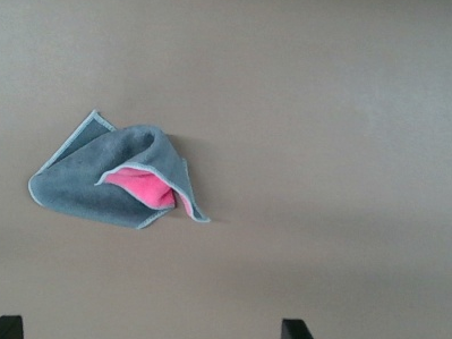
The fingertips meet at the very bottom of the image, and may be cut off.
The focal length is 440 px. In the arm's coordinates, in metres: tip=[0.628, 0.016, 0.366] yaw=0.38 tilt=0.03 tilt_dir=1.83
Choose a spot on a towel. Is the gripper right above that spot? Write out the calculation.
Towel: at (122, 177)
Where the gripper would land: (172, 193)
Offset right in the picture ≈ -0.054 m
Offset up in the picture ≈ 0.023 m
Picture right, in the arm's axes = (cos(yaw), sin(yaw)) = (cos(0.38), sin(0.38)) = (0.929, 0.371)
Picture up, in the arm's axes = (-sin(yaw), cos(yaw)) = (-0.371, 0.929)
Move = offset right × picture right + offset up × picture up = -0.054 × (0.929, 0.371) + 0.023 × (-0.371, 0.929) = (-0.059, 0.001) m
Goal = tip + move = (0.628, 0.016) + (-0.059, 0.001) = (0.569, 0.017) m
Length of the move = √((-0.059)² + 0.001²) = 0.059 m
Lined up (within 0.02 m)? 0.059 ≥ 0.02, so no
